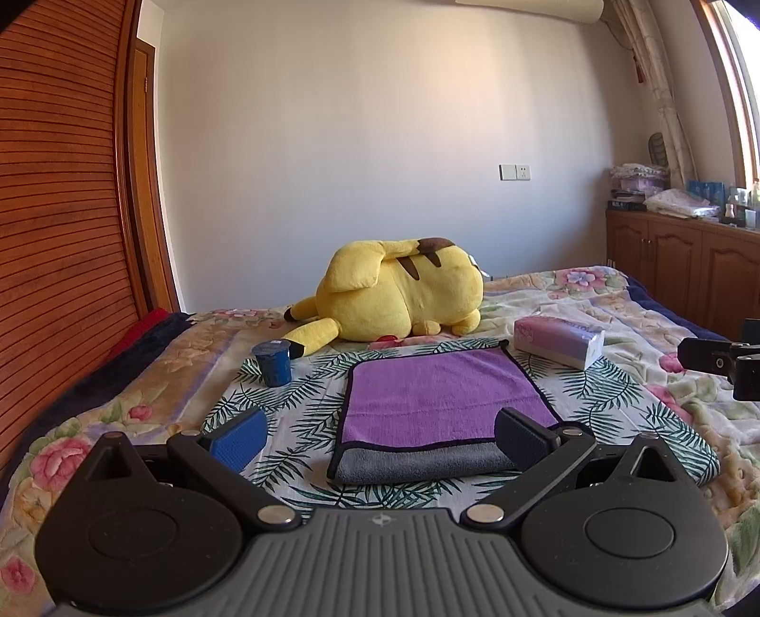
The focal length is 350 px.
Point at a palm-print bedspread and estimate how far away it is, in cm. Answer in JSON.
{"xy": [637, 388], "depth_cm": 44.1}
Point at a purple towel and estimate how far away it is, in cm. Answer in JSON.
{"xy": [418, 418], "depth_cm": 45.2}
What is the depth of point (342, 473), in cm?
34.3
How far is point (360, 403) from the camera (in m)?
0.500
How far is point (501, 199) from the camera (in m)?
1.678
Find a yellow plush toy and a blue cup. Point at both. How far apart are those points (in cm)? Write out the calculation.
Yellow plush toy: at (375, 290), depth: about 75.1 cm
Blue cup: at (273, 354), depth: about 56.1 cm
Gap in the image plane: about 20.6 cm
Depth gap = 75.1 - 56.1 = 19.0 cm
Distance = sqrt(gap in the image plane^2 + depth gap^2) = sqrt(20.6^2 + 19.0^2) = 28.0 cm
